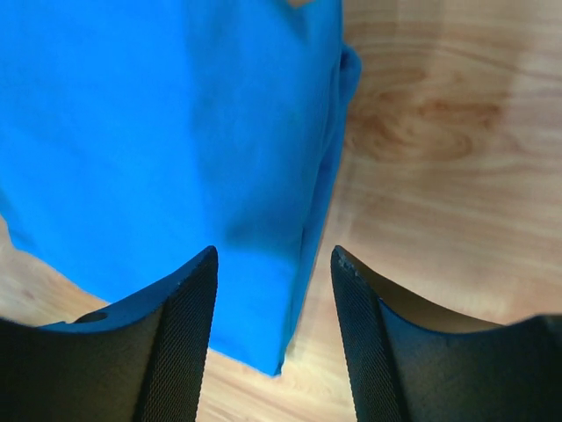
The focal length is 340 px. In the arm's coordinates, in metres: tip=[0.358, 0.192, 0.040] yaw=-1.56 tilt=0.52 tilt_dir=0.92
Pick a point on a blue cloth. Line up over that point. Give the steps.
Blue cloth: pixel (170, 127)
Going straight down, the gripper lands at: (278, 250)
Error right in the picture ≈ -0.046 m
Error up in the picture ≈ 0.051 m
Picture right, in the arm's axes = (cos(yaw), sin(yaw)) = (cos(-1.56), sin(-1.56)) = (0.011, -1.000)
Picture up, in the arm's axes = (-sin(yaw), cos(yaw)) = (1.000, 0.011)
Move = error right · picture right + error up · picture up = -0.046 · (0.011, -1.000) + 0.051 · (1.000, 0.011) = (0.050, 0.047) m
Goal = tip + move = (0.358, 0.192) + (0.050, 0.047) = (0.408, 0.239) m
Length of the move = √(0.050² + 0.047²) = 0.069 m
Already lined up (within 0.02 m)? 0.069 ≥ 0.02, so no
